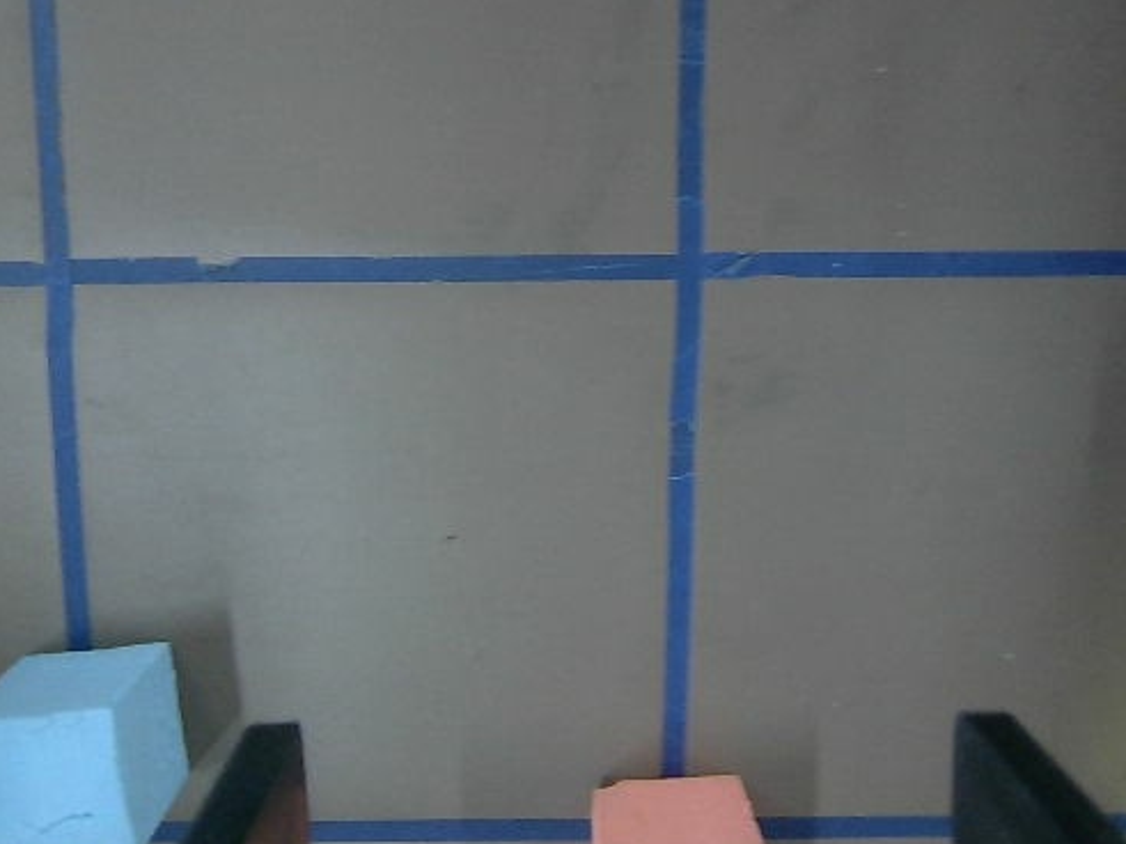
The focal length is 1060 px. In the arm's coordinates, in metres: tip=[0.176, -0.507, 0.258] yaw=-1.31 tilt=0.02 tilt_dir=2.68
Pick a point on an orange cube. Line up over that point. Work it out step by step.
Orange cube: pixel (673, 840)
Spot straight below the gripper: (584, 431)
Error right in the picture ≈ 0.030 m
Error up in the picture ≈ -0.152 m
Picture right, in the arm's axes = (cos(yaw), sin(yaw)) = (cos(-1.31), sin(-1.31)) = (0.258, -0.966)
Picture up, in the arm's axes = (-sin(yaw), cos(yaw)) = (0.966, 0.258)
Move = error right * picture right + error up * picture up = 0.030 * (0.258, -0.966) + (-0.152) * (0.966, 0.258) = (-0.139, -0.068) m
Goal = tip + move = (0.176, -0.507) + (-0.139, -0.068) = (0.037, -0.575) m
Distance to move = sqrt((-0.139)^2 + (-0.068)^2) = 0.155 m
Already lined up (within 0.02 m)? 0.155 >= 0.02, so no
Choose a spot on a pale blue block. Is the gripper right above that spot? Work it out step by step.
Pale blue block: pixel (72, 757)
Spot straight below the gripper: (584, 431)
Error right in the picture ≈ -0.187 m
Error up in the picture ≈ -0.105 m
Picture right, in the arm's axes = (cos(yaw), sin(yaw)) = (cos(-1.31), sin(-1.31)) = (0.258, -0.966)
Picture up, in the arm's axes = (-sin(yaw), cos(yaw)) = (0.966, 0.258)
Move = error right * picture right + error up * picture up = -0.187 * (0.258, -0.966) + (-0.105) * (0.966, 0.258) = (-0.150, 0.154) m
Goal = tip + move = (0.176, -0.507) + (-0.150, 0.154) = (0.026, -0.353) m
Distance to move = sqrt((-0.150)^2 + 0.154^2) = 0.215 m
Lined up (within 0.02 m)? 0.215 >= 0.02, so no
